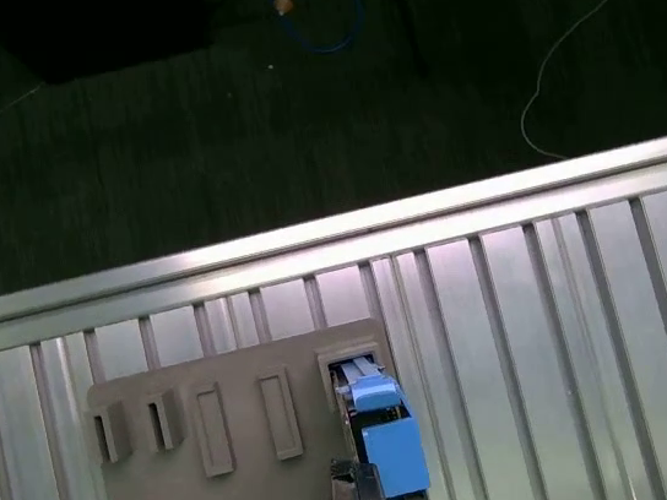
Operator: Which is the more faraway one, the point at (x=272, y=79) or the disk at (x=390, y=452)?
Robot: The point at (x=272, y=79)
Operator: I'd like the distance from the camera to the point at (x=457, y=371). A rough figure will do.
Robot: 33 centimeters
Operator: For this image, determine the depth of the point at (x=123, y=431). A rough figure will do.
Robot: 31 centimeters
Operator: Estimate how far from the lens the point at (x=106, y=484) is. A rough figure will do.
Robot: 31 centimeters
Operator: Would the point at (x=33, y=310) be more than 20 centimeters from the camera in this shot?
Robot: Yes
